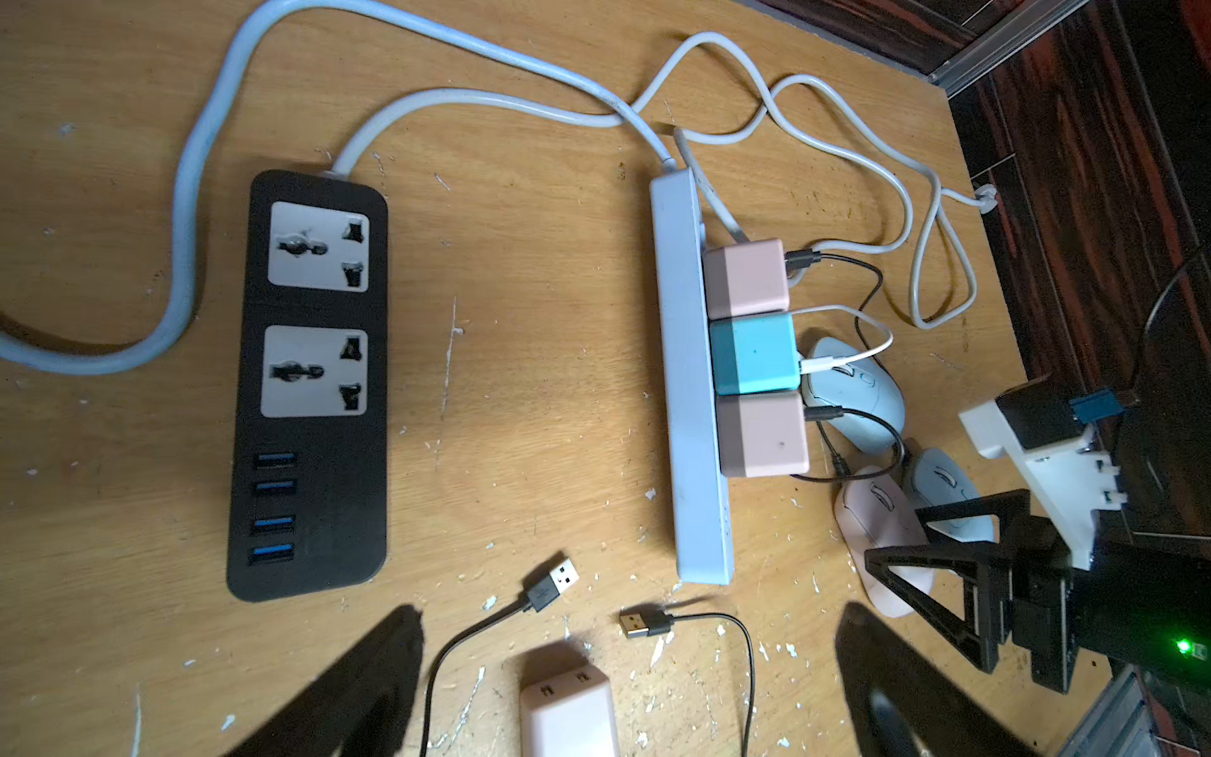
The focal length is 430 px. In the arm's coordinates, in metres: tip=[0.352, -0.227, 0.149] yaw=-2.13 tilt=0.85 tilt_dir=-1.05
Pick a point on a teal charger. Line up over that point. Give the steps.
Teal charger: pixel (754, 353)
Where the gripper would land: (491, 558)
Gap right in the picture ≈ 0.117 m
Gap up in the picture ≈ 0.098 m
Picture right, in the arm's axes = (cos(yaw), sin(yaw)) = (cos(-2.13), sin(-2.13)) = (-0.531, -0.848)
Picture up, in the arm's axes = (-sin(yaw), cos(yaw)) = (0.848, -0.531)
Move = gap right × picture right + gap up × picture up = 0.117 × (-0.531, -0.848) + 0.098 × (0.848, -0.531) = (0.021, -0.151) m
Goal = tip + move = (0.352, -0.227) + (0.021, -0.151) = (0.373, -0.378) m
Distance to move = √(0.021² + (-0.151)²) = 0.152 m
Lined up before the move (within 0.02 m)? 0.152 ≥ 0.02, so no
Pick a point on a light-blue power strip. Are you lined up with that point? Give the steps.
Light-blue power strip: pixel (700, 484)
Where the gripper would land: (491, 558)
Gap right in the picture ≈ 0.095 m
Gap up in the picture ≈ 0.033 m
Picture right, in the arm's axes = (cos(yaw), sin(yaw)) = (cos(-2.13), sin(-2.13)) = (-0.531, -0.848)
Picture up, in the arm's axes = (-sin(yaw), cos(yaw)) = (0.848, -0.531)
Move = gap right × picture right + gap up × picture up = 0.095 × (-0.531, -0.848) + 0.033 × (0.848, -0.531) = (-0.022, -0.098) m
Goal = tip + move = (0.352, -0.227) + (-0.022, -0.098) = (0.330, -0.325) m
Distance to move = √((-0.022)² + (-0.098)²) = 0.100 m
Lined up (within 0.02 m)? 0.100 ≥ 0.02, so no
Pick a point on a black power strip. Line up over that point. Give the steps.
Black power strip: pixel (308, 463)
Where the gripper would land: (491, 558)
Gap right in the picture ≈ -0.077 m
Gap up in the picture ≈ 0.038 m
Picture right, in the arm's axes = (cos(yaw), sin(yaw)) = (cos(-2.13), sin(-2.13)) = (-0.531, -0.848)
Picture up, in the arm's axes = (-sin(yaw), cos(yaw)) = (0.848, -0.531)
Move = gap right × picture right + gap up × picture up = -0.077 × (-0.531, -0.848) + 0.038 × (0.848, -0.531) = (0.073, 0.045) m
Goal = tip + move = (0.352, -0.227) + (0.073, 0.045) = (0.425, -0.182) m
Distance to move = √(0.073² + 0.045²) = 0.086 m
Lined up before the move (within 0.02 m)? 0.086 ≥ 0.02, so no
